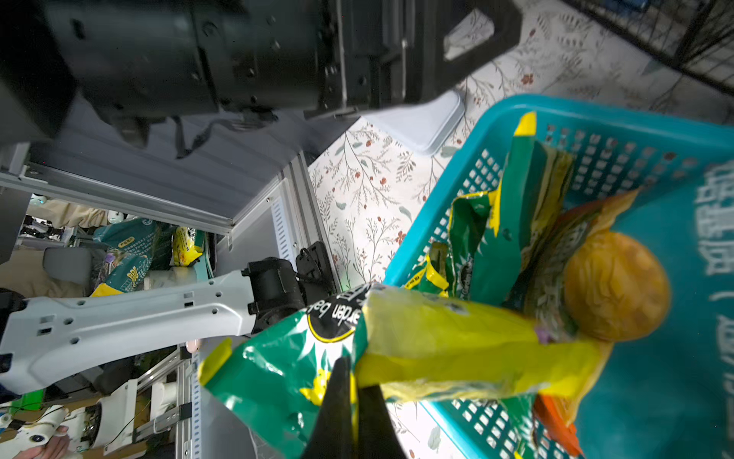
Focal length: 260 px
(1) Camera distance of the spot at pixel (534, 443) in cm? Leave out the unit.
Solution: 17.1
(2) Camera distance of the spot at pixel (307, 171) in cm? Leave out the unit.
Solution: 53.6
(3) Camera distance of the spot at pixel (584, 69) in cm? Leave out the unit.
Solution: 27.9
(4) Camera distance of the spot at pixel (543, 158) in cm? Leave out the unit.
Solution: 15.8
